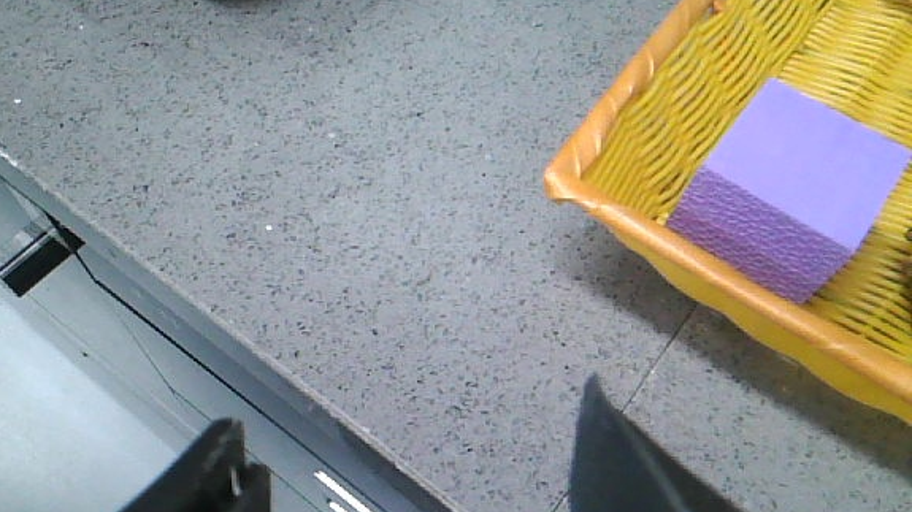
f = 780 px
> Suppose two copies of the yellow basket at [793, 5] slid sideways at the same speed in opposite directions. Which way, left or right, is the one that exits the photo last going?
Left.
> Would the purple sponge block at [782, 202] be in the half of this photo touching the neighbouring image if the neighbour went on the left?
No.
